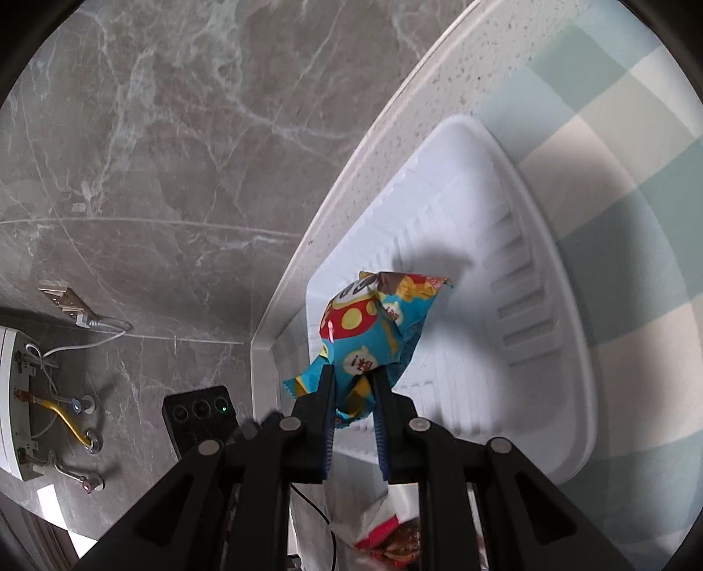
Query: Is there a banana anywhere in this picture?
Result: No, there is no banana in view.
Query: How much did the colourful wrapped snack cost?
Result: Can't tell from the photo.
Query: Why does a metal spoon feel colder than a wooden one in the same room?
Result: Metal conducts heat away from your hand faster than wood does.
Query: What's the range from the camera to the blue snack packet at (374, 325)? A rough figure will do.
Result: 121 mm, roughly.
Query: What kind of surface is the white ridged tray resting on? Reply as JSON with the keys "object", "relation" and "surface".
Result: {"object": "white ridged tray", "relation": "on", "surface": "checkered cloth"}
Query: Guess how far the spot at (578, 326) is from the lens. A rough figure will do.
Result: It's roughly 70 mm from the lens.
